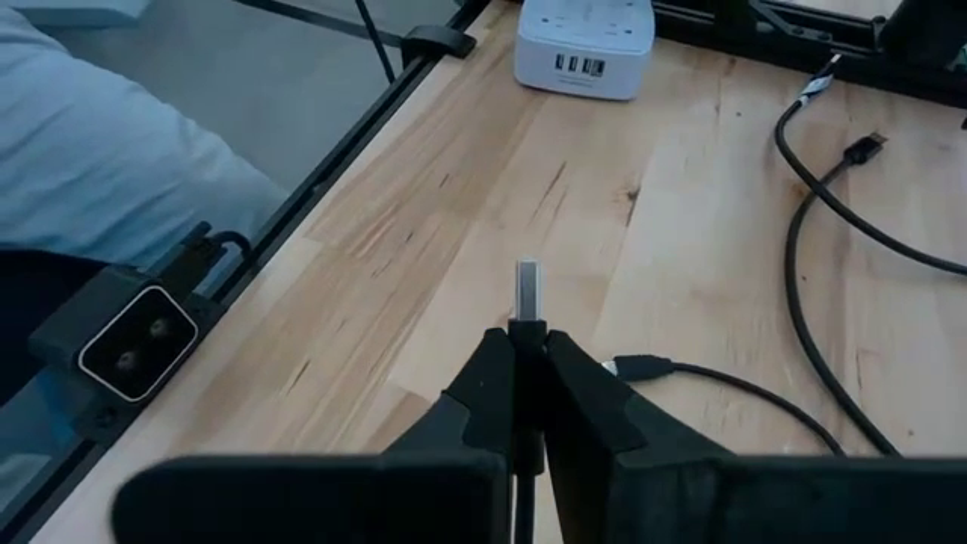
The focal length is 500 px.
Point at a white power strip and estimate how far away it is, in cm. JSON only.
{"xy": [585, 38], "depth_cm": 35.3}
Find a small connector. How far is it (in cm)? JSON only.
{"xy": [865, 150], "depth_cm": 34.3}
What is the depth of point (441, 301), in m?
0.269
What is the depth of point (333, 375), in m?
0.242
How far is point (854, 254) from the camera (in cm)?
29.6
